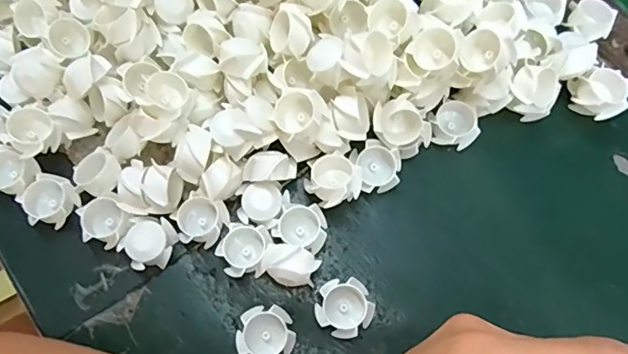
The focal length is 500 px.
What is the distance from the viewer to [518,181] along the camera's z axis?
1.066 ft

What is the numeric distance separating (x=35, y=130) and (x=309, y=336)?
0.701ft

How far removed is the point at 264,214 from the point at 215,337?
77 mm

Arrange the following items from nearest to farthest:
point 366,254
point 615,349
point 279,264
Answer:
point 615,349 → point 279,264 → point 366,254

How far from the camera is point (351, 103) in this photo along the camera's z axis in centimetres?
29.0

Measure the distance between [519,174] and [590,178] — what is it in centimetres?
4.5

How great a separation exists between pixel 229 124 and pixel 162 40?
79mm

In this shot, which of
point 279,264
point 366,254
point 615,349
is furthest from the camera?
point 366,254

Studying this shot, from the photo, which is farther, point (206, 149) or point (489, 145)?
point (489, 145)

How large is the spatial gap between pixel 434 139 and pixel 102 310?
0.229 metres

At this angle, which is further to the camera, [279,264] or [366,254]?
[366,254]

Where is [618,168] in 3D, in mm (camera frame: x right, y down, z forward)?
(197, -6, 323)

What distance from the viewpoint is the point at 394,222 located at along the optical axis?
31.4 centimetres

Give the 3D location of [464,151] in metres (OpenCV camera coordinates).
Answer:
(0.098, -0.017, 0.325)

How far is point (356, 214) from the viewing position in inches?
12.50

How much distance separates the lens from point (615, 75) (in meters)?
0.306

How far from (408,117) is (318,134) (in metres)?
0.061

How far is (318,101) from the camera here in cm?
28.9

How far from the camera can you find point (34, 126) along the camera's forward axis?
12.40 inches

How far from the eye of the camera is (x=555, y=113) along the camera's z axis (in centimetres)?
33.4

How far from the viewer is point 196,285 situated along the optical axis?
0.995 ft

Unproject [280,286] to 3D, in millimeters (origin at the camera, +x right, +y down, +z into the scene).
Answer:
(-20, 66, 301)

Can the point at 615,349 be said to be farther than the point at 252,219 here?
No
